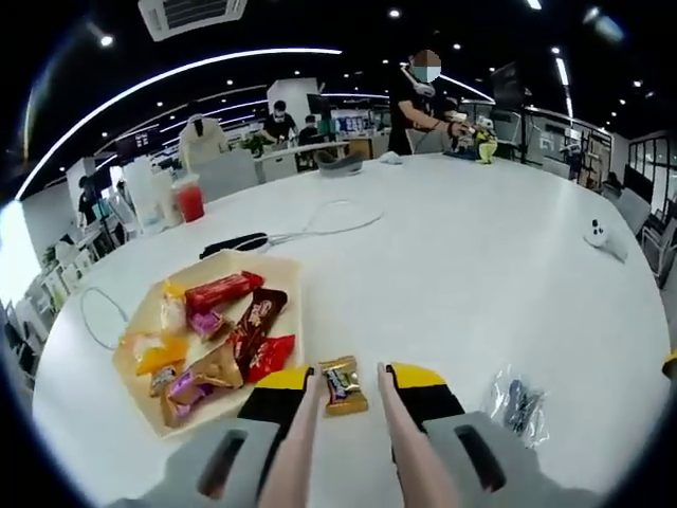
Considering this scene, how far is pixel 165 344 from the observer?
140 millimetres

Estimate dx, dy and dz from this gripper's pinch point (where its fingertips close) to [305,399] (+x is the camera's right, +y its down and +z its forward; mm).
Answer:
(-13, 4, -49)

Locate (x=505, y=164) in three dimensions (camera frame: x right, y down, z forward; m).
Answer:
(0.884, -0.540, 0.916)

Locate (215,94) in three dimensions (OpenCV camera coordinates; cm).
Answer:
(-314.4, -404.1, 355.0)

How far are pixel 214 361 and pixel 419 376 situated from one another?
0.441 feet

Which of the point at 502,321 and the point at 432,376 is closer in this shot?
the point at 432,376

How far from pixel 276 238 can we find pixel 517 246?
0.369 meters

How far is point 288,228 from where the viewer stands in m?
0.370

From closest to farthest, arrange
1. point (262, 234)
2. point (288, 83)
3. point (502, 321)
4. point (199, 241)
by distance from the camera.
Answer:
point (502, 321) < point (262, 234) < point (199, 241) < point (288, 83)

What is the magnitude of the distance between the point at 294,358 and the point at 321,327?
1.78 inches

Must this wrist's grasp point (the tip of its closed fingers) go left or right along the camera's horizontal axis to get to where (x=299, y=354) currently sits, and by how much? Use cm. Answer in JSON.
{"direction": "left", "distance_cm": 2.6}

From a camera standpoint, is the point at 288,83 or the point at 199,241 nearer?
the point at 199,241

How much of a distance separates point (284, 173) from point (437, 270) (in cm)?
254.7

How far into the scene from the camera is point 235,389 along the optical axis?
0.397ft

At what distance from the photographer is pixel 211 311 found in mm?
176

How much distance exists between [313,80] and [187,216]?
5.800 m

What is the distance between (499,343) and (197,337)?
0.264 metres

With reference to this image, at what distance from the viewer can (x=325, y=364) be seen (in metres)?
0.146

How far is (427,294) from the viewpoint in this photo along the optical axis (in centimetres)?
20.3

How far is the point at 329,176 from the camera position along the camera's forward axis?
2.310ft

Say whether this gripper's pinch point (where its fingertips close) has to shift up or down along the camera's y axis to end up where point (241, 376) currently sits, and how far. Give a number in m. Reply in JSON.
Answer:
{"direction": "down", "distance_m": 0.026}

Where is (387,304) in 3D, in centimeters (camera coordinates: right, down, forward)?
(3.9, 3.8, 20.0)

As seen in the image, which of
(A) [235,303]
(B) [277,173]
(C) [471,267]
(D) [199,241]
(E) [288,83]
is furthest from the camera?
(E) [288,83]

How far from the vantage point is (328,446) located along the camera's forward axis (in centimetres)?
10.0

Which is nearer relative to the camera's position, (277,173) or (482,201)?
(482,201)

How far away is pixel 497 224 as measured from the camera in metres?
0.313

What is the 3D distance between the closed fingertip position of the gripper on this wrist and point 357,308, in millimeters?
77
